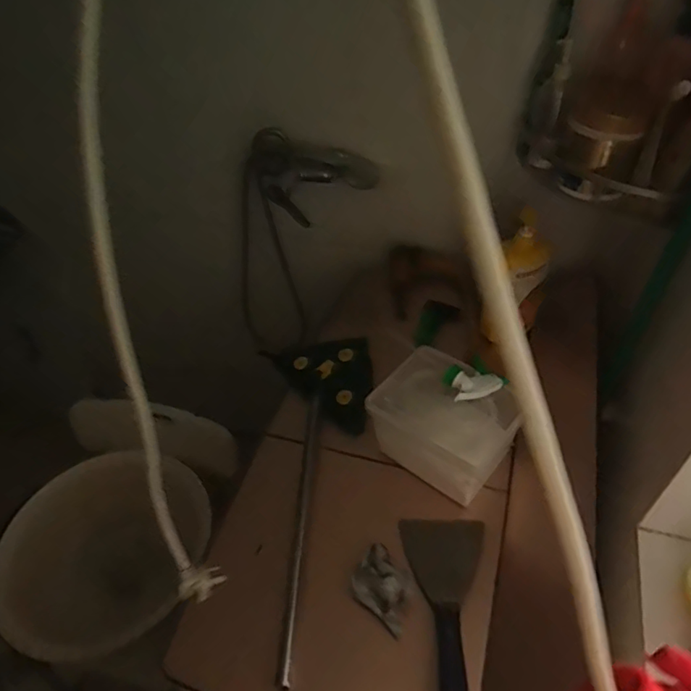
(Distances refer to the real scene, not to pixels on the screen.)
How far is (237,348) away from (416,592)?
1030 millimetres

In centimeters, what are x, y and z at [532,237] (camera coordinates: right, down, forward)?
(30.3, -17.4, 88.5)

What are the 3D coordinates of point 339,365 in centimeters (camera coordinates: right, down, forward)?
(-1.1, 3.4, 94.3)

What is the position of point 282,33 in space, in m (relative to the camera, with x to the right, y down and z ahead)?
(-0.114, -0.562, 0.985)

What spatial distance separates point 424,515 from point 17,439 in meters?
0.932

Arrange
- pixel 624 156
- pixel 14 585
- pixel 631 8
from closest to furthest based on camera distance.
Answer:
1. pixel 624 156
2. pixel 631 8
3. pixel 14 585

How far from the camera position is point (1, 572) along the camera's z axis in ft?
3.335

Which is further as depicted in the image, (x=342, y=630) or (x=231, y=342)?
(x=231, y=342)

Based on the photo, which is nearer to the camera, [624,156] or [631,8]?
[624,156]

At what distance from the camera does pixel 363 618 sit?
68.3 cm

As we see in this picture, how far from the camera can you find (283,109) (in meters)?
1.085

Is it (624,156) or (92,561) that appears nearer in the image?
(624,156)

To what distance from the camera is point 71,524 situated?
111.3 centimetres

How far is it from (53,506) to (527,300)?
1.026 meters

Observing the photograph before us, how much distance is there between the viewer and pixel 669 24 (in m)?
0.796

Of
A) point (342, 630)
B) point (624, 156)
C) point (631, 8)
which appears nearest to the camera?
point (342, 630)

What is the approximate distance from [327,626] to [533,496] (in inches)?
12.80

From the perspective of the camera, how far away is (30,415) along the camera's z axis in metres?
1.184

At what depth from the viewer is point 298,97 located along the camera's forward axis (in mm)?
1097

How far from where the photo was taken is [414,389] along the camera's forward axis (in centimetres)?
76.5

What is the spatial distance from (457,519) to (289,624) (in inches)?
10.41

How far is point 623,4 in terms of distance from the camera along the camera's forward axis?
2.961ft

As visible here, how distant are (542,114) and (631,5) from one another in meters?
0.242
